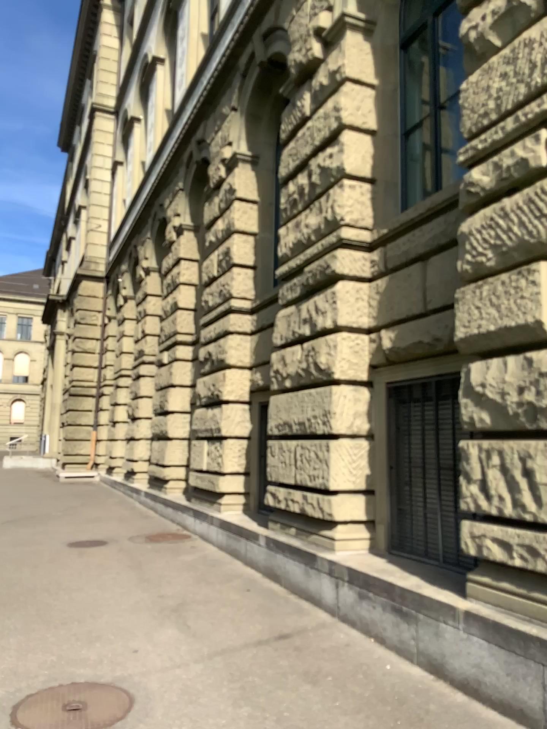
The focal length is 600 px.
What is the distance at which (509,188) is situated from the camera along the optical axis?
3.81m

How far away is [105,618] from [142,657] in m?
0.76

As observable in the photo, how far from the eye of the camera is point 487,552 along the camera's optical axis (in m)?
3.64

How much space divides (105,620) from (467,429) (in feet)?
9.96

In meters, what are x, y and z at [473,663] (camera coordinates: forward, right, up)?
(3.46, 1.16, -1.77)

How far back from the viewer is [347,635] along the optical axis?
14.6 feet

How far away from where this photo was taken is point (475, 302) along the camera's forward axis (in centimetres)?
383

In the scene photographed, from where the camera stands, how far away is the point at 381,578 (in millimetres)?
4324

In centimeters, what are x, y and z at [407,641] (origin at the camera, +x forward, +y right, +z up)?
(403, 91, -191)

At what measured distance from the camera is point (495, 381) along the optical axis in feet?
12.0

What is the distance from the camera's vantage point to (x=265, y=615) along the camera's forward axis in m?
4.72

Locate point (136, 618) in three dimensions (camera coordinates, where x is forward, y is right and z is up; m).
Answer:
(4.62, -1.04, -2.01)

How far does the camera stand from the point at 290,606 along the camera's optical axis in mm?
4910

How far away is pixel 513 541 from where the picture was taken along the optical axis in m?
3.48
